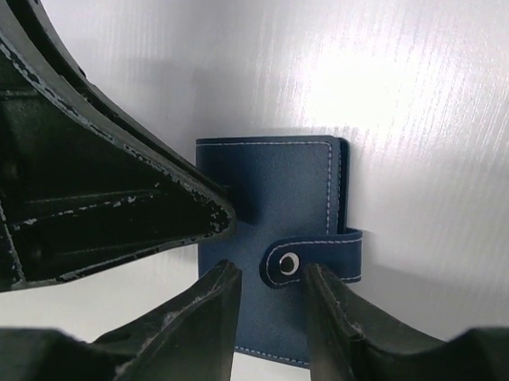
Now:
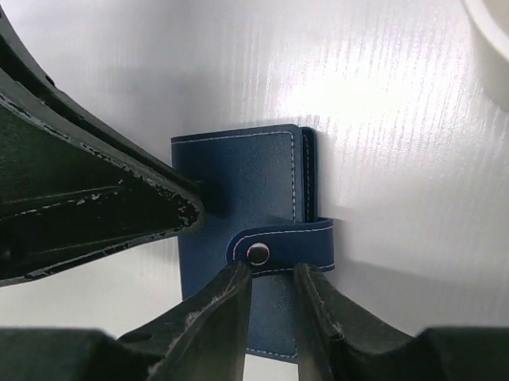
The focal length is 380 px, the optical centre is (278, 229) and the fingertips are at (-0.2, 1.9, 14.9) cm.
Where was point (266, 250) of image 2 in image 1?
[296, 259]
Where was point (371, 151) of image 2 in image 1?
[406, 166]
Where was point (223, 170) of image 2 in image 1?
[257, 177]
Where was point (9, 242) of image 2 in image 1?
[39, 241]
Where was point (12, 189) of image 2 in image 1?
[48, 187]
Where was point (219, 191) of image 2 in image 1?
[251, 197]
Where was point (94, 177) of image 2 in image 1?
[130, 178]
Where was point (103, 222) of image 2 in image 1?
[135, 224]
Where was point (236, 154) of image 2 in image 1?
[268, 161]
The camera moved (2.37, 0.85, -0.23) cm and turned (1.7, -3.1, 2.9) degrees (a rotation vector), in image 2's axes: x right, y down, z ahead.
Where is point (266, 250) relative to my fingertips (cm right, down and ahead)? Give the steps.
Same point in image 1: (296, 259)
Lens distortion: small
Corrected for the turn = (296, 259) rotated by (-1.7, 3.1, -2.9) degrees = (319, 269)
Disparity in x = 319 - 266 = 53 px
Pixels from centre = 319 - 278 = 41 px
Depth = (focal length × move right - pixels from centre × move ahead) / disparity = (380 × 2.37 - 41 × (-0.23)) / 53 = (900.6 - (-9.43)) / 53 = 910.03 / 53 = 17.2 cm
Right of the camera = (x - centre x) × depth / focal length = (266 - 278) × 17.2 / 380 = -0.5 cm
Down from the camera = (y - centre y) × depth / focal length = (250 - 229) × 17.2 / 380 = 1.0 cm
From the fingertips = (right, down, depth) - fingertips = (-0.5, 1.0, 17.2) - (-0.2, 1.9, 14.9) = (-0.3, -0.9, 2.3) cm
Would the fingertips close on that exact spot? no
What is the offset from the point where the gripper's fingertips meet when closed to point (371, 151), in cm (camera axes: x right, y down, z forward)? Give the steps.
Same point in image 1: (406, 166)
Lens distortion: small
Corrected for the turn = (406, 166) rotated by (-1.7, 3.1, -2.9) degrees = (426, 169)
Disparity in x = 426 - 371 = 55 px
Pixels from centre = 426 - 278 = 148 px
Depth = (focal length × move right - pixels from centre × move ahead) / disparity = (380 × 2.37 - 148 × (-0.23)) / 55 = (900.6 - (-34.04)) / 55 = 934.64 / 55 = 17.0 cm
Right of the camera = (x - centre x) × depth / focal length = (371 - 278) × 17.0 / 380 = 4.2 cm
Down from the camera = (y - centre y) × depth / focal length = (151 - 229) × 17.0 / 380 = -3.5 cm
From the fingertips = (right, down, depth) - fingertips = (4.2, -3.5, 17.0) - (-0.2, 1.9, 14.9) = (4.4, -5.4, 2.1) cm
Would the fingertips close on that exact spot? no
